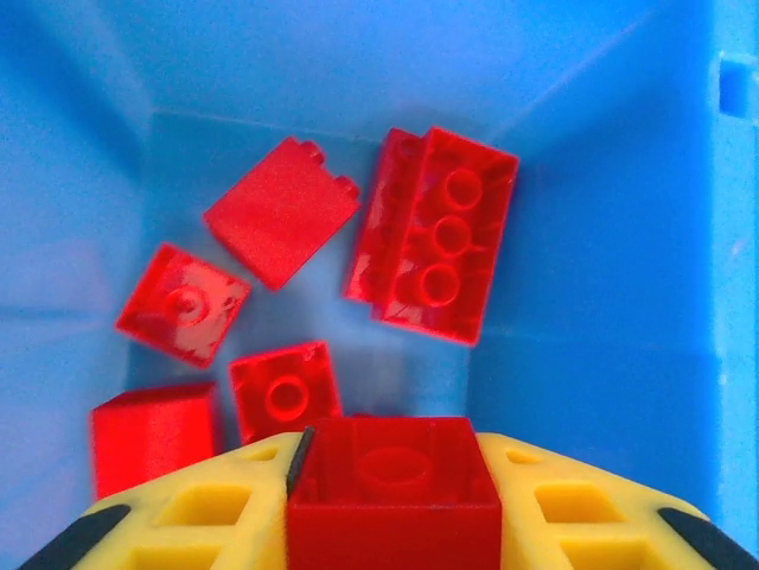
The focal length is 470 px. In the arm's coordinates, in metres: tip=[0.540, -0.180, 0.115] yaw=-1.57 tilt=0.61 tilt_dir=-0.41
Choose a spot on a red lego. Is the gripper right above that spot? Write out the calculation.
Red lego: pixel (391, 481)
Spot straight below the gripper: (391, 461)
Offset right in the image ≈ -0.007 m
Offset up in the image ≈ 0.004 m
Image right, in the arm's axes = (cos(yaw), sin(yaw)) = (cos(-1.57), sin(-1.57)) = (0.001, -1.000)
Image up, in the arm's axes = (-sin(yaw), cos(yaw)) = (1.000, 0.001)
Move = offset right × image right + offset up × image up = -0.007 × (0.001, -1.000) + 0.004 × (1.000, 0.001) = (0.004, 0.007) m
Goal = tip + move = (0.540, -0.180) + (0.004, 0.007) = (0.544, -0.173) m
Distance to move = √(0.004² + 0.007²) = 0.008 m
Lined up (within 0.02 m)? 0.008 < 0.02, so yes
